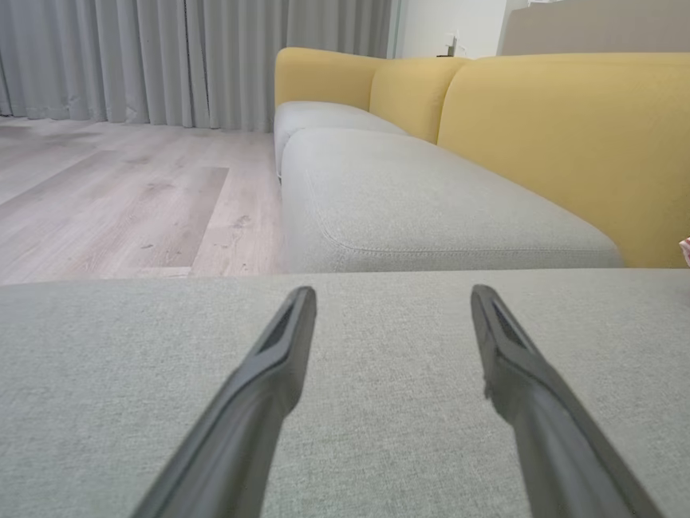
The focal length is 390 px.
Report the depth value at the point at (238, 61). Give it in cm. 323.3 centimeters.
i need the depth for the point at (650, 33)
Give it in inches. 37.1 inches.
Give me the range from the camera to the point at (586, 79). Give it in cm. 80.6 centimeters.
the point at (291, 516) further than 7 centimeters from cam Yes.
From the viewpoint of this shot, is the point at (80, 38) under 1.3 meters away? No.
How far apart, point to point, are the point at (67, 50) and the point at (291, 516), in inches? 151.1 inches.
